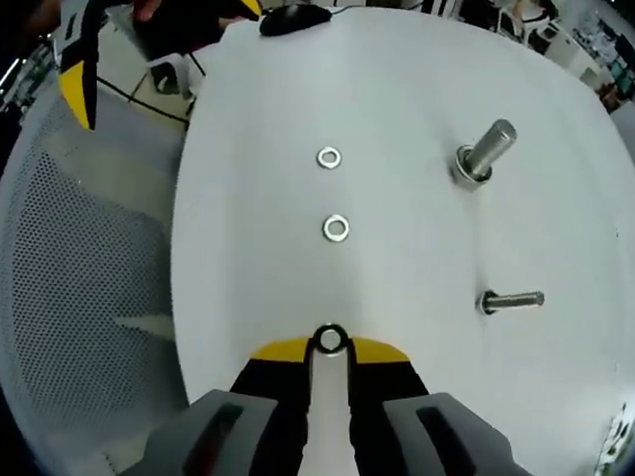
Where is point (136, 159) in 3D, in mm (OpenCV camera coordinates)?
(-171, -73, 168)

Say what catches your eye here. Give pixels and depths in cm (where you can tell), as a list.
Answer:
- small bolt (510,301): 10.9 cm
- large bolt (483,152): 12.9 cm
- washer (332,340)

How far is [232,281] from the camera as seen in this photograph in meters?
0.160

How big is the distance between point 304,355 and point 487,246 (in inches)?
6.26

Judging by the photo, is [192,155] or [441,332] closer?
[441,332]

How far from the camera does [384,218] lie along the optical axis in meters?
0.165

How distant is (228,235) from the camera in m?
0.169

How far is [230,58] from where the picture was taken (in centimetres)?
23.5

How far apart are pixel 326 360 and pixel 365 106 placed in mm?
214

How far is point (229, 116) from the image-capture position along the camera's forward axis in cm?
20.2

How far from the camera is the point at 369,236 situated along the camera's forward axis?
0.162 metres

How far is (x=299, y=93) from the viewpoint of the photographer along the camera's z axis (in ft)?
0.665

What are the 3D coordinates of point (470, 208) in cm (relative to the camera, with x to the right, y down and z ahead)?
(12.3, -2.4, 16.3)

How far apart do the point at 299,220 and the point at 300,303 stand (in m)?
0.058

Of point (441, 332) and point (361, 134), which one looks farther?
point (361, 134)

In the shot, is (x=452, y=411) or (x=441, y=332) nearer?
(x=452, y=411)

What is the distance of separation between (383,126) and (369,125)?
1.3 centimetres

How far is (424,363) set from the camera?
137 millimetres
